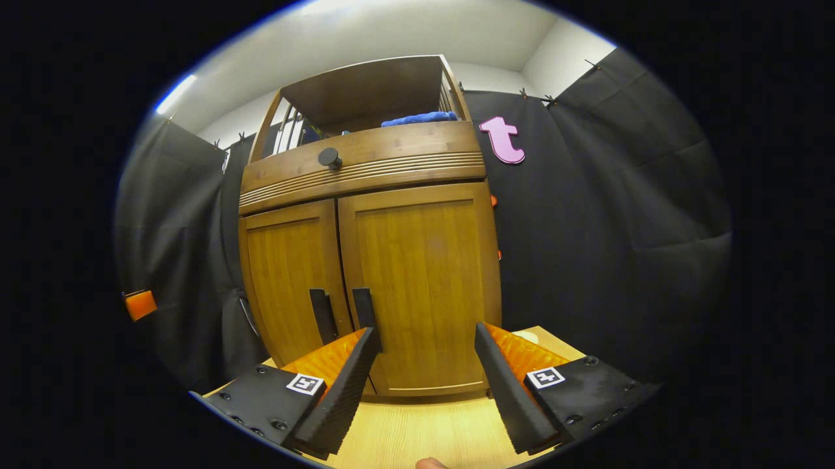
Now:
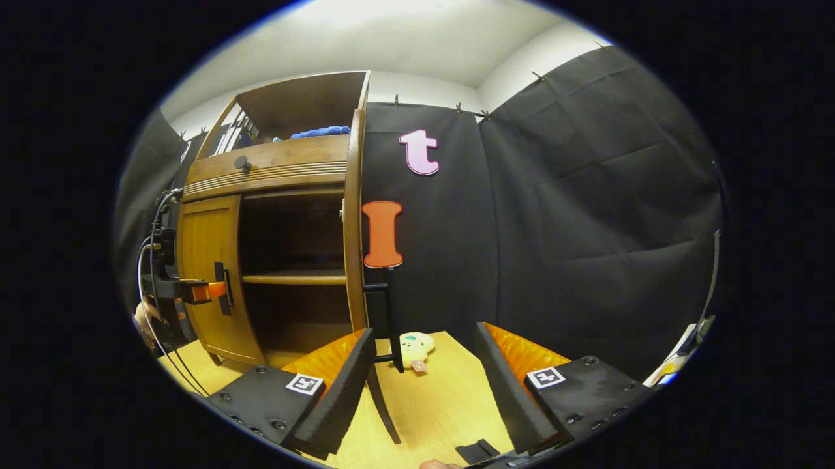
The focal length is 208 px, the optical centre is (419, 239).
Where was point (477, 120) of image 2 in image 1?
[544, 105]
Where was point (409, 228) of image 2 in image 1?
[507, 221]
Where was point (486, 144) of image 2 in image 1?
[563, 131]
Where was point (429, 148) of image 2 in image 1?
[511, 136]
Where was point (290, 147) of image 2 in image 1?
[392, 136]
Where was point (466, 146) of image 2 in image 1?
[545, 132]
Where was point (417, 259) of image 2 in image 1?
[517, 254]
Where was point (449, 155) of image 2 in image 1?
[530, 142]
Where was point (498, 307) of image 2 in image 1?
[596, 298]
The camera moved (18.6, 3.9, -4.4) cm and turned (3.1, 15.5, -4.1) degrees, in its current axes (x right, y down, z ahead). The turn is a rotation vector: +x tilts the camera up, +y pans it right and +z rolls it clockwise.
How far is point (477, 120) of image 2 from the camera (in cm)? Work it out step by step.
Same point in image 1: (544, 105)
Lens distortion: too large to triangulate
Estimated depth: about 116.7 cm
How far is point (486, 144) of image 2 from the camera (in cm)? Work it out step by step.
Same point in image 1: (563, 131)
Lens distortion: too large to triangulate
Estimated depth: about 108.2 cm
